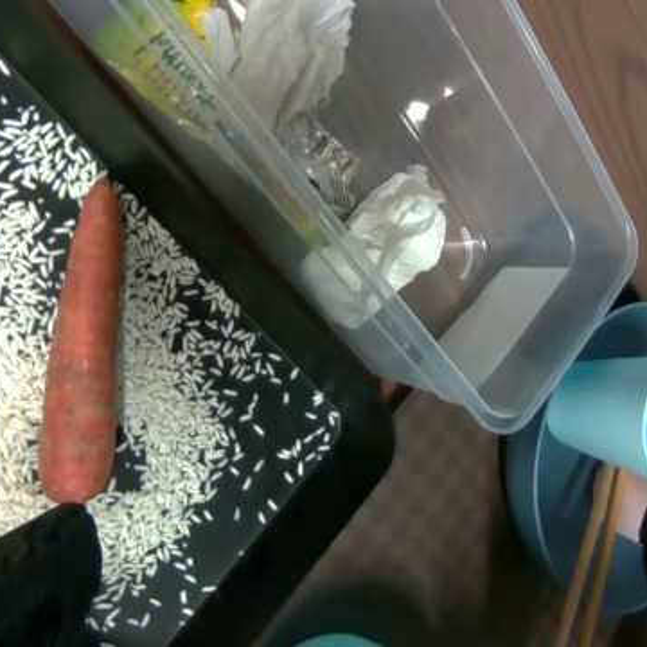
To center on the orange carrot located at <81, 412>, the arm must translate left.
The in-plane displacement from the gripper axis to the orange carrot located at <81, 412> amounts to 11.1 centimetres to the left and 5.8 centimetres down.
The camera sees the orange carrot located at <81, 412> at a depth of 22.6 centimetres.
